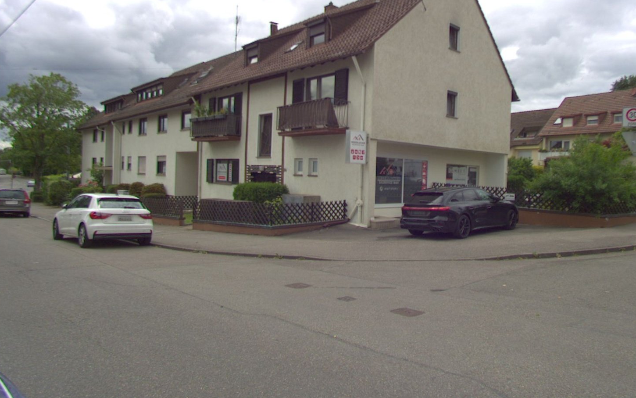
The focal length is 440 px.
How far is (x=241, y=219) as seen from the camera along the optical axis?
14775 millimetres

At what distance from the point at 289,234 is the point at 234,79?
12.3 meters

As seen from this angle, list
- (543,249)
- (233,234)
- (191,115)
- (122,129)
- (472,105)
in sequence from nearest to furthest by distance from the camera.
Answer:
(543,249), (233,234), (472,105), (191,115), (122,129)

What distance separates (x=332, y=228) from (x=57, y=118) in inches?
1678

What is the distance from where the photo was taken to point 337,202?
634 inches

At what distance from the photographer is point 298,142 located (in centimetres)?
1807

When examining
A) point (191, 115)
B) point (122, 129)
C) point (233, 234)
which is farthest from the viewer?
point (122, 129)

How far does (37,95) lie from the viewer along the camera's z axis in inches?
1751

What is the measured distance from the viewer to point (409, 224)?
1334 cm

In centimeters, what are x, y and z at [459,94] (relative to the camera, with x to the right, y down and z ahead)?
(608, -435, 1814)

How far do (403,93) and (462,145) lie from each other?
4538 millimetres

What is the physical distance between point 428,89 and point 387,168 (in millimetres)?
3405

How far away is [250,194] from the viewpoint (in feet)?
56.5

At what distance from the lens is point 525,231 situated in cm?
1202

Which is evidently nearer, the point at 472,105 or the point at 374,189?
the point at 374,189

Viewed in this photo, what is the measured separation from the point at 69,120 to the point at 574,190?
2006 inches

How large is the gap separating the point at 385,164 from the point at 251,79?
8132 mm

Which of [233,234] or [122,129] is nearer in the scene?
[233,234]

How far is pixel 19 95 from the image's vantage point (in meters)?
47.9

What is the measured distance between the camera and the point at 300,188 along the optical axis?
1803 cm

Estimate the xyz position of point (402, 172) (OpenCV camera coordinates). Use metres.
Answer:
(3.49, -1.04, 17.73)

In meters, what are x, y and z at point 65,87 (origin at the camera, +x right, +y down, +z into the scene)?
(-26.06, -11.34, 47.08)

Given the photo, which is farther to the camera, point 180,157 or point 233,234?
point 180,157
